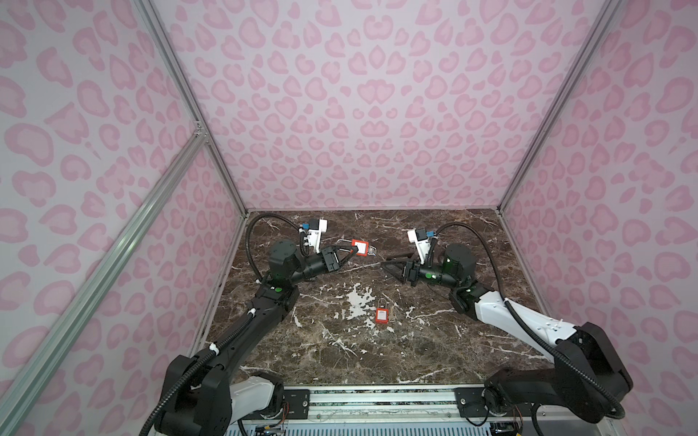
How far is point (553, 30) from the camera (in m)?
0.760
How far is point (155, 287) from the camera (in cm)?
76.3
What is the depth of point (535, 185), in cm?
105.6
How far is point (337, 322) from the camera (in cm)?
90.2
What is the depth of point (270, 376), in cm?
67.3
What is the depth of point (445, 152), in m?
1.057
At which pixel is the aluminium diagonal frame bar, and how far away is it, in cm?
(87, 287), 54.6 cm
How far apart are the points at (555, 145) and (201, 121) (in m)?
1.214
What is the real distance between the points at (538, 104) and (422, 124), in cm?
37.9
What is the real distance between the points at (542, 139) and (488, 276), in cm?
52.8
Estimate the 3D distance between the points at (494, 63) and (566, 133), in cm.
33.8
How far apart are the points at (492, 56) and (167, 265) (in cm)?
114.8
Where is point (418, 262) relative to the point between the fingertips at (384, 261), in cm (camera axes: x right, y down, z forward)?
7.9, -0.5, -7.1
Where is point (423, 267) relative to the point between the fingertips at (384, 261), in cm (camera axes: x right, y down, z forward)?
9.5, 0.9, -5.8
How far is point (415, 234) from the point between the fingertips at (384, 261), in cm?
12.1
